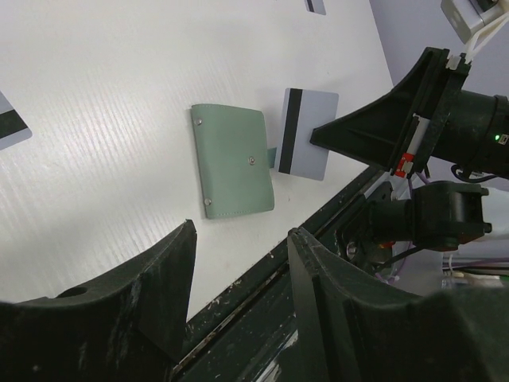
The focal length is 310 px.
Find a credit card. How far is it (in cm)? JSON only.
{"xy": [306, 134], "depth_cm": 30.4}
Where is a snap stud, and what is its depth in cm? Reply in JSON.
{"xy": [252, 161], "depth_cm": 30.2}
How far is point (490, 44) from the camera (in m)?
0.548
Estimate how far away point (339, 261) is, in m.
0.099
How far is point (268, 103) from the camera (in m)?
0.359
